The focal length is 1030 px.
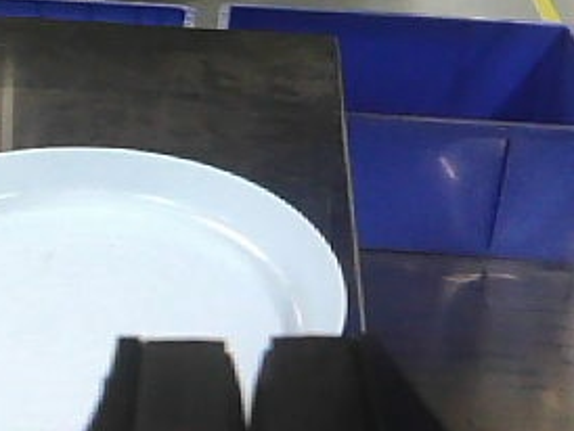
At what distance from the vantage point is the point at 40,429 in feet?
1.032

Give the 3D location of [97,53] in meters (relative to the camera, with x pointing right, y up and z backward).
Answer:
(-0.105, 0.090, -0.566)

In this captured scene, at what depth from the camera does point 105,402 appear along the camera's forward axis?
0.343 ft

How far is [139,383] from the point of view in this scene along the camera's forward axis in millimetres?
105

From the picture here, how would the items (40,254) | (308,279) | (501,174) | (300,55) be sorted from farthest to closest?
1. (501,174)
2. (300,55)
3. (40,254)
4. (308,279)

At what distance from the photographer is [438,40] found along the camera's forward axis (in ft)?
4.354

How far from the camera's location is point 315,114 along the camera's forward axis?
1.692 ft

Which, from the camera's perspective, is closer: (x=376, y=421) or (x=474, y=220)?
(x=376, y=421)

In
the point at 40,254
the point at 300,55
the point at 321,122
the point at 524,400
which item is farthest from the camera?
the point at 524,400

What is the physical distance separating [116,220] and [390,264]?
76.6 centimetres

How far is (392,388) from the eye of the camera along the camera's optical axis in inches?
4.13

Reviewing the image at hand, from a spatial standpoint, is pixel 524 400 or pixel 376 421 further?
pixel 524 400

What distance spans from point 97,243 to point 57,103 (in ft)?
0.445

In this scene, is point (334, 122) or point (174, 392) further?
point (334, 122)

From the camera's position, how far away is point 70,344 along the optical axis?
1.143 feet

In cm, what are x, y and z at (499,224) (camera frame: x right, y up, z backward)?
(22.9, -0.9, -114.2)

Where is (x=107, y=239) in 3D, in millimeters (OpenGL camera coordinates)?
(-69, -9, -402)

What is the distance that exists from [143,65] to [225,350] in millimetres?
458

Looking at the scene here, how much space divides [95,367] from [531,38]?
109.3 centimetres

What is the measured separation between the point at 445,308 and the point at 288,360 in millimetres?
998

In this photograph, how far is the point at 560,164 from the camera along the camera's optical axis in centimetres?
110.5

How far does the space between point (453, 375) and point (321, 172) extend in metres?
0.586

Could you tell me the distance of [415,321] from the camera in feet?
3.508
